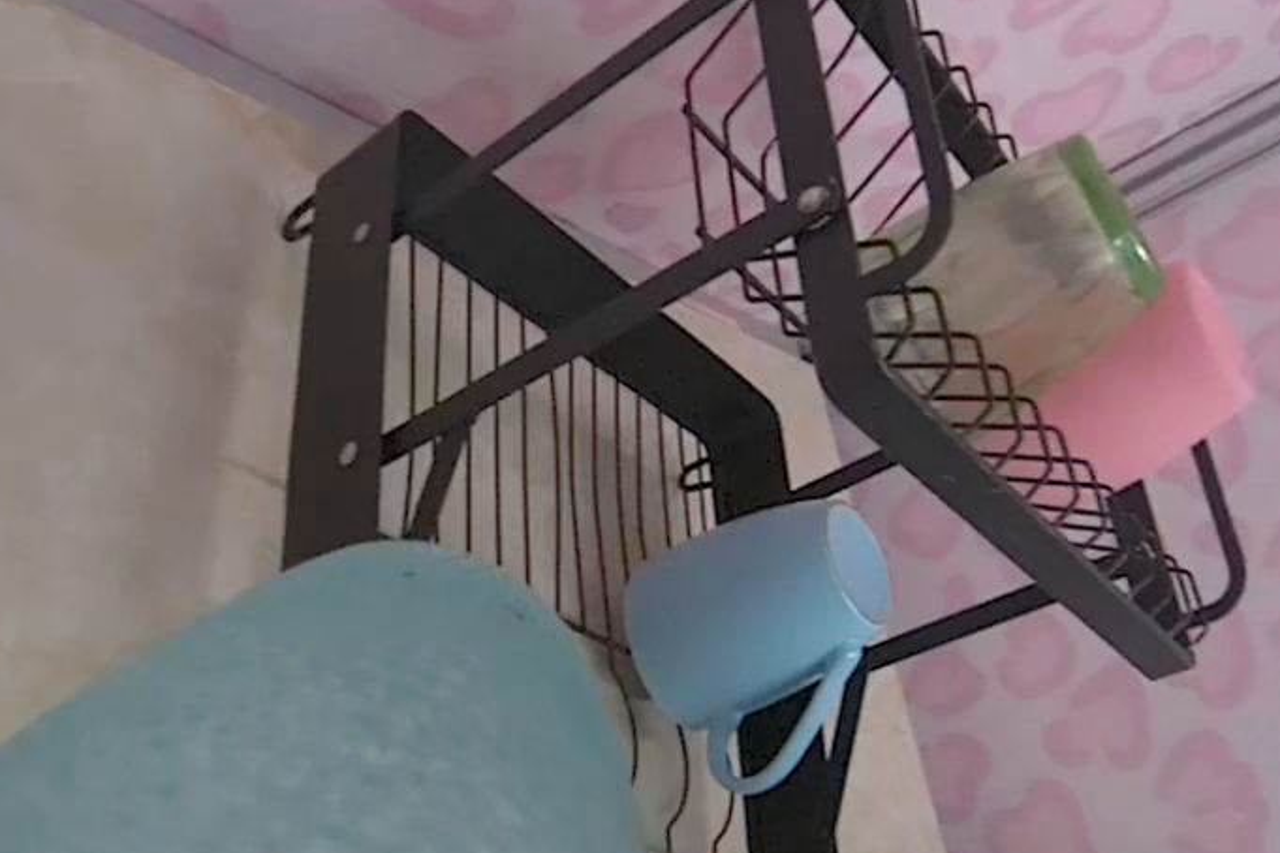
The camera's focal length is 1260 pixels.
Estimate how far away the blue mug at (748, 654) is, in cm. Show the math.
True size ≈ 11.7 cm
Opposite edges: (655, 701), (888, 584)
Apparent size = √((888 − 655)² + (701 − 584)²) = 261 px
Distance = focal length × true size ÷ apparent size = 1260 × 11.7 ÷ 261 = 56.5 cm
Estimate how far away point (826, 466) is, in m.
0.91
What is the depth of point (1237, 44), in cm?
77.0
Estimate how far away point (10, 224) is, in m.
0.42
